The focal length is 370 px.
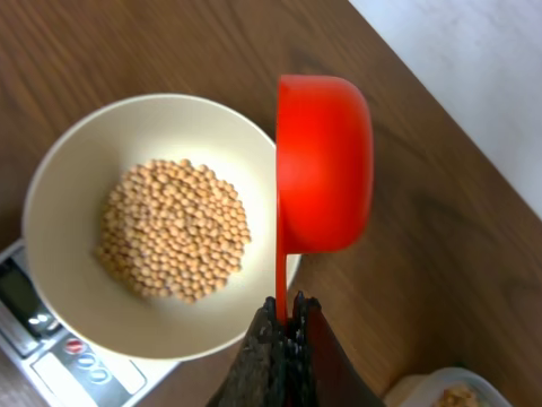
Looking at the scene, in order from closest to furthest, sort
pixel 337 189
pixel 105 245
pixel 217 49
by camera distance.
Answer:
pixel 337 189
pixel 105 245
pixel 217 49

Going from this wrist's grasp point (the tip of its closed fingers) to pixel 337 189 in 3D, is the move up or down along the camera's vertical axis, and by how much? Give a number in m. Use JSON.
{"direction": "up", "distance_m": 0.038}

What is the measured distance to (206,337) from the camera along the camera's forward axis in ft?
0.773

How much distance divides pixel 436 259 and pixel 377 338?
0.340 feet

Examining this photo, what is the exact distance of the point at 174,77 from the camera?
0.356 meters

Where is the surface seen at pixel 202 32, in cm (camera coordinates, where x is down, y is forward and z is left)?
(-17.4, 37.1, 6.9)

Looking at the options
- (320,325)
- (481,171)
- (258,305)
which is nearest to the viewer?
(320,325)

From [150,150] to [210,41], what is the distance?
15.4cm

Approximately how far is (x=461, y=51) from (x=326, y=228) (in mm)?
334

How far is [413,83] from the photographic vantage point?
1.352 feet

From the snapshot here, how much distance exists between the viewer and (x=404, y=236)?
0.374 meters

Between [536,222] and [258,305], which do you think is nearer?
[258,305]

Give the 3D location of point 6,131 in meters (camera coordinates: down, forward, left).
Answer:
(-0.061, 0.315, 0.226)

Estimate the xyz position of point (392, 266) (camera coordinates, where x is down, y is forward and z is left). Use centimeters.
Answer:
(6.3, 36.5, -12.2)

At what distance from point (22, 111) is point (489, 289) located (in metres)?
0.485

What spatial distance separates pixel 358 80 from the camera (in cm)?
39.8

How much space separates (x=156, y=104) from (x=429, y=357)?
33.6 cm

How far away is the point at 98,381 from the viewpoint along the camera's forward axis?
276mm

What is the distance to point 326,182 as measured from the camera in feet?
0.333

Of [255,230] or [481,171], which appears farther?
[481,171]

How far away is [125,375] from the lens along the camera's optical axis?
0.278 metres

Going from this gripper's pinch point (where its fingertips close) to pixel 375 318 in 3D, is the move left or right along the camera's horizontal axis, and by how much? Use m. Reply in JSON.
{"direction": "right", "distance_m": 0.099}

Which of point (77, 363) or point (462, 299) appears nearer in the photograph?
point (77, 363)

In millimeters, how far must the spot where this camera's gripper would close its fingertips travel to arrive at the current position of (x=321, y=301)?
258

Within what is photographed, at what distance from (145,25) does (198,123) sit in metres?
0.165

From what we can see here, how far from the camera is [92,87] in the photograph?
33.8cm

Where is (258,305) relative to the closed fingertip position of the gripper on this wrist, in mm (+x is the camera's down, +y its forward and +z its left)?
(34, 150, 10)
